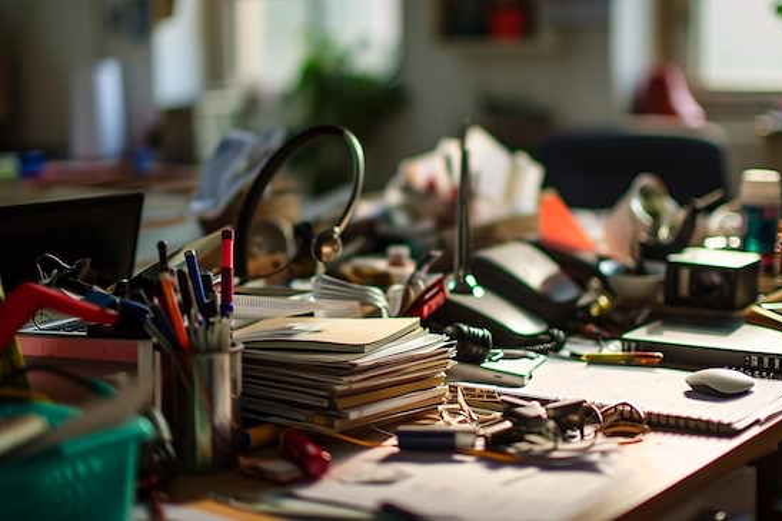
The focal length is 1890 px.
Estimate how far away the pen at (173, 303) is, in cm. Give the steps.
Edges: (157, 243), (185, 352)
Real size parallel to the image plane ≈ 11.3 cm
Size in pixels = √((185 − 157)² + (352 − 243)²) = 113 px
Depth = focal length × real size ÷ size in pixels = 1890 × 11.3 ÷ 113 = 189.0 cm
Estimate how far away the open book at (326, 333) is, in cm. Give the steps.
Edges: (235, 333), (410, 331)
Real size parallel to the image plane ≈ 18.9 cm
Size in pixels = √((410 − 235)² + (333 − 331)²) = 175 px
Depth = focal length × real size ÷ size in pixels = 1890 × 18.9 ÷ 175 = 204.1 cm
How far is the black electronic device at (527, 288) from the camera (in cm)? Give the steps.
Edges: (474, 253), (576, 312)
Real size parallel to the image plane ≈ 15.0 cm
Size in pixels = √((576 − 474)² + (312 − 253)²) = 118 px
Depth = focal length × real size ÷ size in pixels = 1890 × 15.0 ÷ 118 = 240.3 cm
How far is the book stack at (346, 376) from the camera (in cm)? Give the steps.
Edges: (242, 362), (454, 362)
Real size parallel to the image plane ≈ 22.4 cm
Size in pixels = 454 − 242 = 212 px
Depth = focal length × real size ÷ size in pixels = 1890 × 22.4 ÷ 212 = 199.7 cm
